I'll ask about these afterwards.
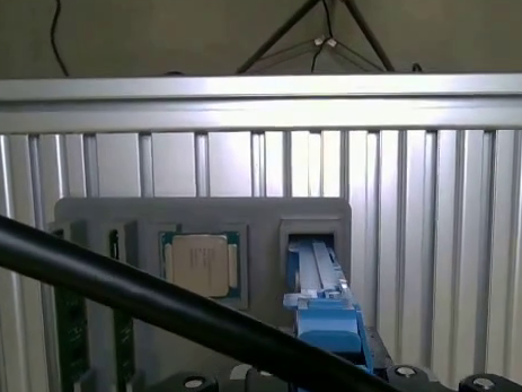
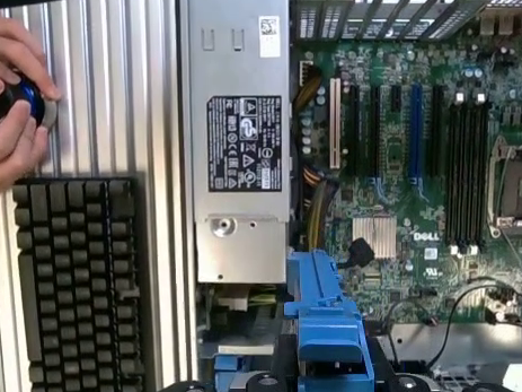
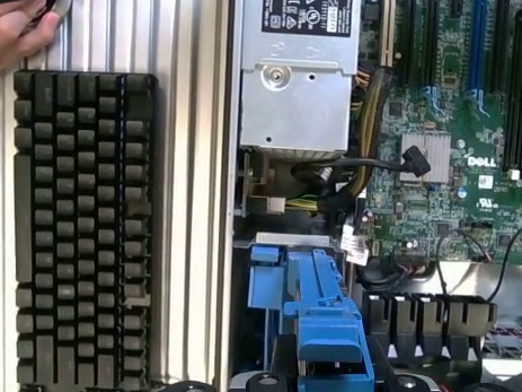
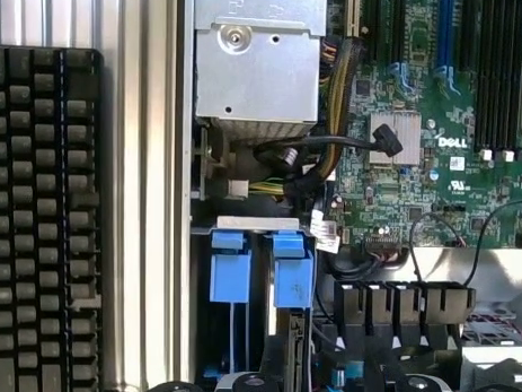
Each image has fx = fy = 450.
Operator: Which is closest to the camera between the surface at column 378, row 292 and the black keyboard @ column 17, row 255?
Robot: The surface at column 378, row 292
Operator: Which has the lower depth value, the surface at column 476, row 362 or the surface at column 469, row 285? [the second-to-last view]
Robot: The surface at column 476, row 362
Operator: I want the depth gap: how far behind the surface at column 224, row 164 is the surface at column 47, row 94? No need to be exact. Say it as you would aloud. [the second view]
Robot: Sixteen centimetres
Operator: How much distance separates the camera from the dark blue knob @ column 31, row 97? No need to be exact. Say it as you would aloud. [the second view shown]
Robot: Forty-six centimetres
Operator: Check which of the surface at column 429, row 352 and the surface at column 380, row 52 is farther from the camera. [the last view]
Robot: The surface at column 380, row 52
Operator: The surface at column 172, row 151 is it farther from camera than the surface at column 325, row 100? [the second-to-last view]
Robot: Yes
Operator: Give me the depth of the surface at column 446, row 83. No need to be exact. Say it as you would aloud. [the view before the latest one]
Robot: Forty centimetres
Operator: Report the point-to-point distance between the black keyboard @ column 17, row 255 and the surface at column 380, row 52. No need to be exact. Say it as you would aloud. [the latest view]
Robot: Thirty-four centimetres
